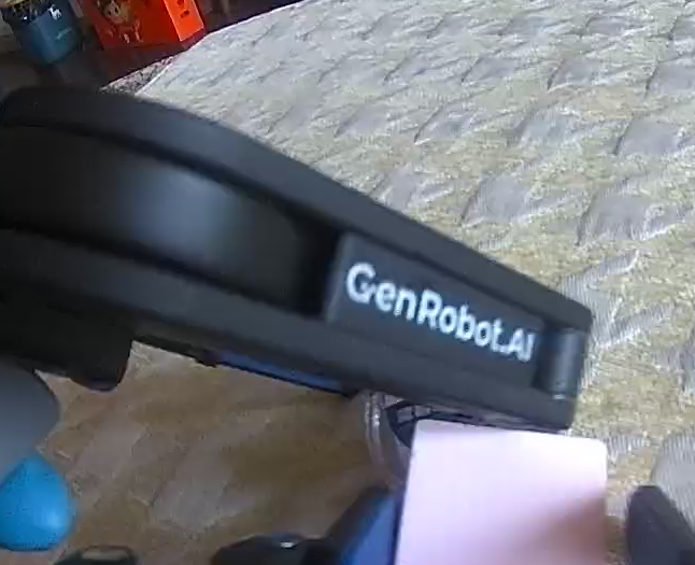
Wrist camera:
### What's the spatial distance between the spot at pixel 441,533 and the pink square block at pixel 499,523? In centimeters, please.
That's roughly 1.0 cm.

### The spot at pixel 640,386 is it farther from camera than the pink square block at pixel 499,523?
Yes.

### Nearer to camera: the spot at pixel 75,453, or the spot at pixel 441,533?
Going with the spot at pixel 441,533.

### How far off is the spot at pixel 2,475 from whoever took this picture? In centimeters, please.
I'd estimate 11.2 cm.

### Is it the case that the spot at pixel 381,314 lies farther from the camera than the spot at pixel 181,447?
No.

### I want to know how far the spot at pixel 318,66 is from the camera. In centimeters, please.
Maybe 42.1 cm.

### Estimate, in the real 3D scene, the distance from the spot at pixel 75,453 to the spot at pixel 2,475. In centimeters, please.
Looks like 14.4 cm.

